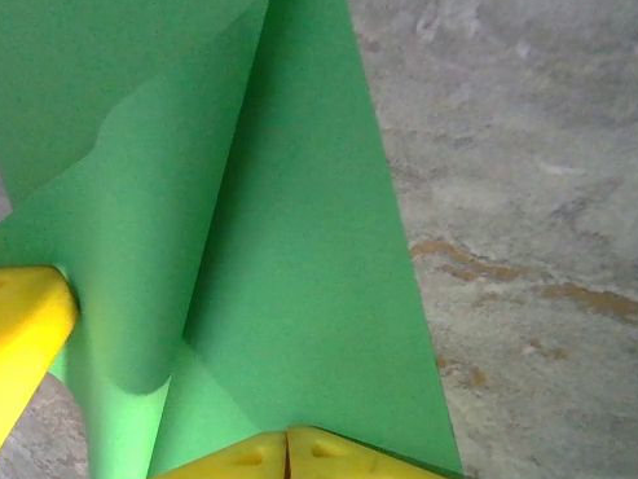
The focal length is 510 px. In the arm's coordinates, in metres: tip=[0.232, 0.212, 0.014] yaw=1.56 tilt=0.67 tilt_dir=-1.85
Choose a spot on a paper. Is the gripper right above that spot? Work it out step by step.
Paper: pixel (308, 237)
Spot straight below the gripper: (295, 448)
Error right in the picture ≈ 0.006 m
Error up in the picture ≈ 0.042 m
Picture right, in the arm's axes = (cos(yaw), sin(yaw)) = (cos(1.56), sin(1.56)) = (0.011, 1.000)
Picture up, in the arm's axes = (-sin(yaw), cos(yaw)) = (-1.000, 0.011)
Move = error right × picture right + error up × picture up = 0.006 × (0.011, 1.000) + 0.042 × (-1.000, 0.011) = (-0.042, 0.006) m
Goal = tip + move = (0.232, 0.212) + (-0.042, 0.006) = (0.190, 0.218) m
Distance to move = √((-0.042)² + 0.006²) = 0.042 m
Lined up (within 0.02 m)? 0.042 ≥ 0.02, so no
